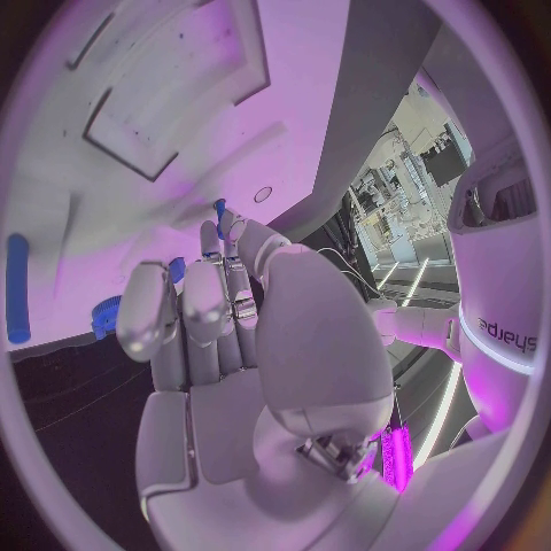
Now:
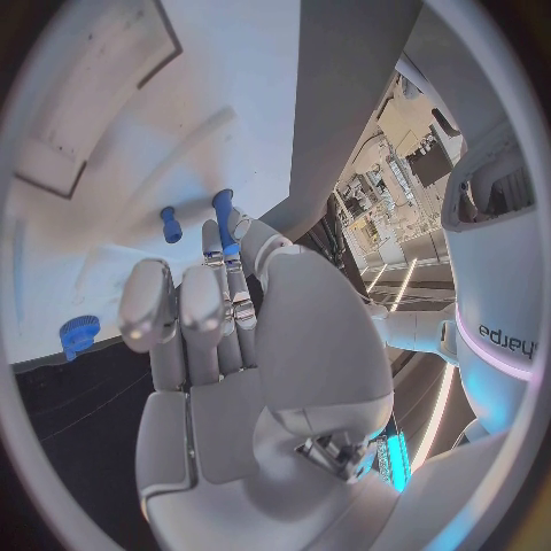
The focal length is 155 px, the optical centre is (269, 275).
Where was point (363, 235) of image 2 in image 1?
[375, 232]
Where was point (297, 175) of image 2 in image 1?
[321, 175]
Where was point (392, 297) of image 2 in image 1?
[402, 296]
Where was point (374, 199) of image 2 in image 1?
[387, 195]
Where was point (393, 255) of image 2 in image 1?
[404, 253]
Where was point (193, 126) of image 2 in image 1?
[253, 135]
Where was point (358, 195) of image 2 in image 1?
[371, 190]
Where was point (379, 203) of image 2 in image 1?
[392, 200]
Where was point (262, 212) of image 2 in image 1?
[288, 207]
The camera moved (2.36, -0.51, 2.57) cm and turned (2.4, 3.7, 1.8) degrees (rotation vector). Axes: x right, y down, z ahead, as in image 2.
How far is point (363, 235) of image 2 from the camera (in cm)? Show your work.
Match in image 1: (375, 232)
Lens distortion: too large to triangulate
Depth ≈ 289.3 cm
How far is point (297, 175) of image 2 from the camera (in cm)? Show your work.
Match in image 1: (321, 175)
Lens distortion: too large to triangulate
Depth ≈ 19.7 cm
